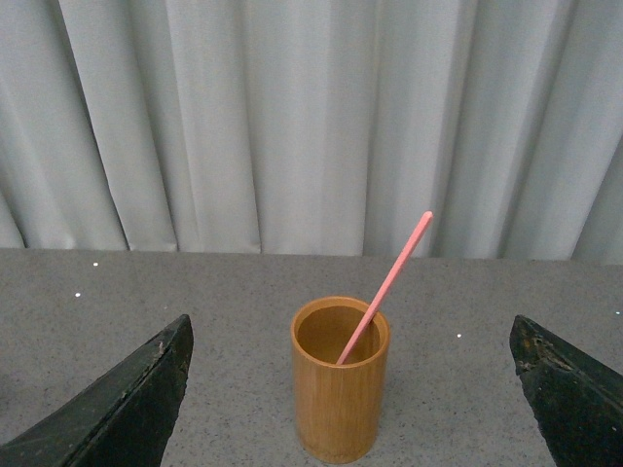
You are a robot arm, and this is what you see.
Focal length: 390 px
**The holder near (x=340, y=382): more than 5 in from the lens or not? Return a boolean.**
true

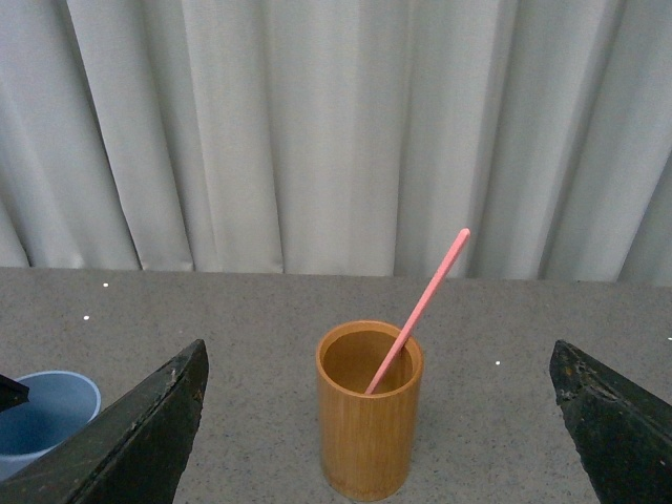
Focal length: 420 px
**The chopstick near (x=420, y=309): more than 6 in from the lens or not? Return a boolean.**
true

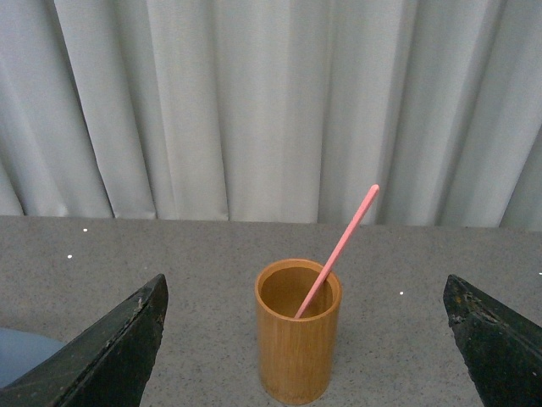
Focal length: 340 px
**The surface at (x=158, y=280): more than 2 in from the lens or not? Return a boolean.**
true

